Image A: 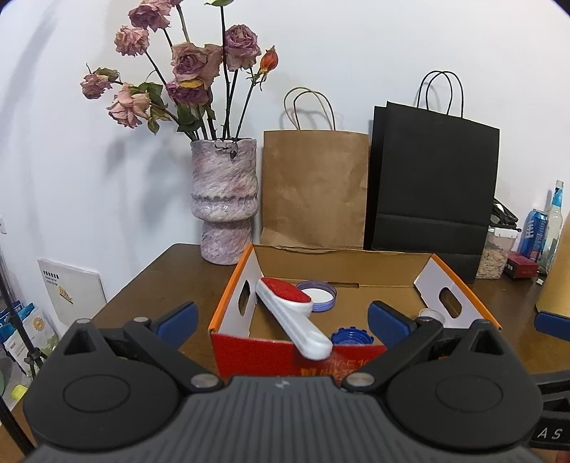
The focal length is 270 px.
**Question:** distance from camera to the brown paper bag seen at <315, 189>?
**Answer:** 0.481 m

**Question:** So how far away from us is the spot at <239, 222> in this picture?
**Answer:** 0.496 m

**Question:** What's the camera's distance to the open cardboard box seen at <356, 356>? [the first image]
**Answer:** 0.225 m

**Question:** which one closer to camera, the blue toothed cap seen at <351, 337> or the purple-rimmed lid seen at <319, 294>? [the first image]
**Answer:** the blue toothed cap

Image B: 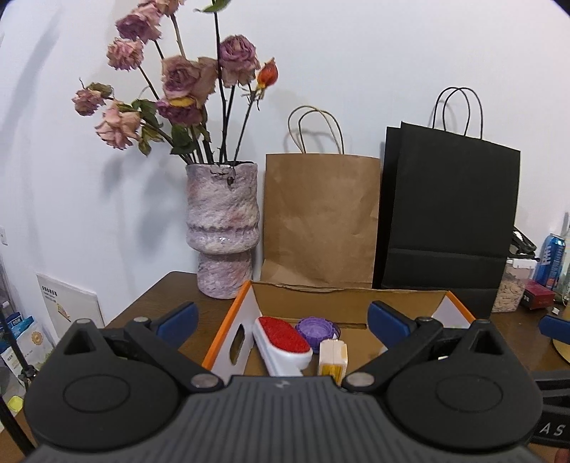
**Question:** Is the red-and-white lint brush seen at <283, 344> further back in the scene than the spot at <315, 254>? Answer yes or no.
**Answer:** no

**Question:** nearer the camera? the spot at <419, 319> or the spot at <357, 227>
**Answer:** the spot at <419, 319>

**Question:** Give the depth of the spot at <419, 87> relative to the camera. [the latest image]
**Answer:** 0.403 m

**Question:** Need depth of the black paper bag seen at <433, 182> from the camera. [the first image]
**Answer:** 0.409 m

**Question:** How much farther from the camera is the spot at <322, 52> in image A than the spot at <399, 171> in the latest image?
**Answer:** 0.079 m

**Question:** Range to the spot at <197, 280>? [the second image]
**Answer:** 0.485 m

